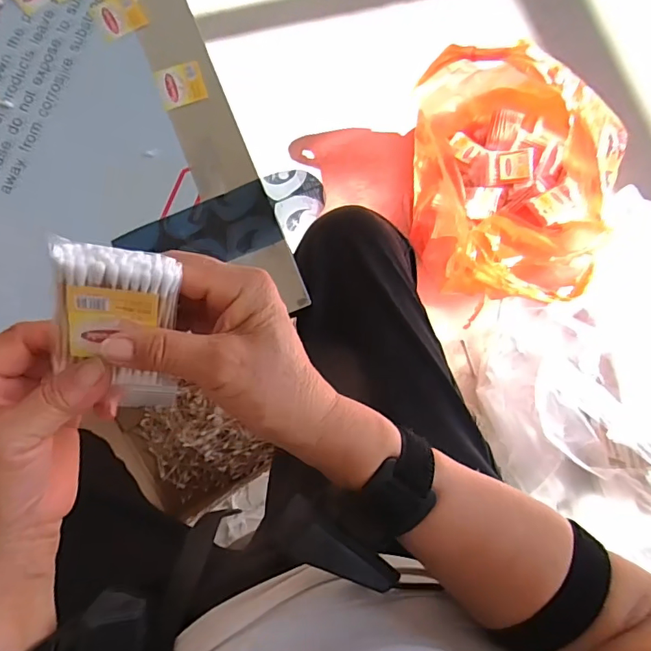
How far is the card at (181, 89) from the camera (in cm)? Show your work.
Edges: (160, 92), (203, 78)
True size: about 4.3 cm
Size in the image = sqrt((203 - 160)^2 + (92 - 78)^2) = 45 px
Focal length: about 480 px
Depth = focal length * true size / size in the image = 480 * 4.3 / 45 = 45.9 cm
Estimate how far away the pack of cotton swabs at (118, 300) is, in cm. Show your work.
Edges: (121, 248), (121, 406)
True size: about 7.9 cm
Size in the image = 406 - 248 = 158 px
Depth = focal length * true size / size in the image = 480 * 7.9 / 158 = 24.0 cm
